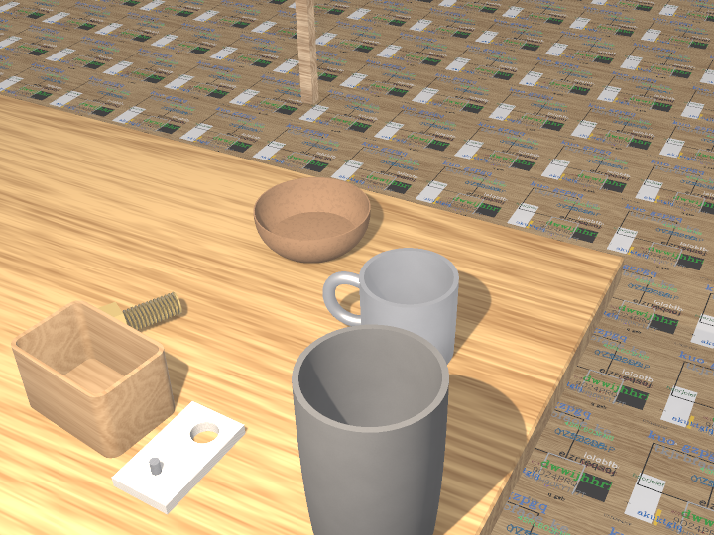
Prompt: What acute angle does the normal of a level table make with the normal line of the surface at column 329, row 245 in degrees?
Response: 84

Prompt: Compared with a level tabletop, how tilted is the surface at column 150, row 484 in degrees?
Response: 0

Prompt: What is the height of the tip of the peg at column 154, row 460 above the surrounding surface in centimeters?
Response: 1

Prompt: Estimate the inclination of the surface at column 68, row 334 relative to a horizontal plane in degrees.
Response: 90

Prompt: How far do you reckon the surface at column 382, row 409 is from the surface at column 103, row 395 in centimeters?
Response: 19

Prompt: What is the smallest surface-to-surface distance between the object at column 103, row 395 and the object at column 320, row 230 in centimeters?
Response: 17

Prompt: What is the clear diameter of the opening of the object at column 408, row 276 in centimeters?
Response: 7

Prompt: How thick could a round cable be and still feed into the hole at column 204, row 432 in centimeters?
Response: 2

